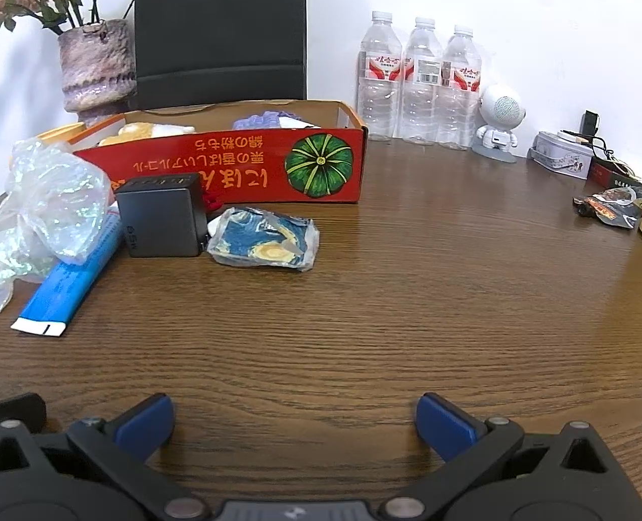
Prompt: Which of the spot at pixel x=507, y=378 and the spot at pixel x=272, y=95 is the camera farther from? Tell me briefly.
Response: It would be the spot at pixel x=272, y=95.

Prompt: please estimate depth for the spot at pixel x=157, y=68
(in m) Tell me briefly.
Response: About 0.462 m from the camera.

Prompt: Is the spot at pixel x=329, y=131 nearer to the camera than the spot at pixel x=289, y=377, or the other way round? Tell me briefly.
Response: the spot at pixel x=289, y=377

